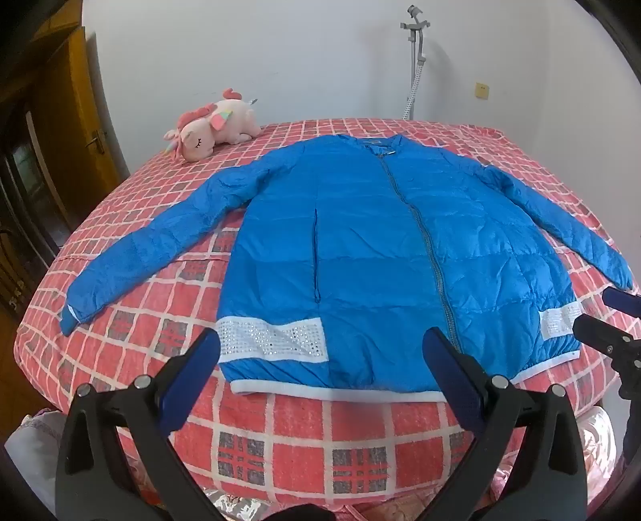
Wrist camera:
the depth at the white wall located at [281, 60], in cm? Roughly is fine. 90 centimeters
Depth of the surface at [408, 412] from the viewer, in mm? 164 millimeters
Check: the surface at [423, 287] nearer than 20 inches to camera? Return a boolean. true
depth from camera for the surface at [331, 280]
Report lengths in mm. 240 millimeters
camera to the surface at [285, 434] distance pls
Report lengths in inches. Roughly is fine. 6 inches
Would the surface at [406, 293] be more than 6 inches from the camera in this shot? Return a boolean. true
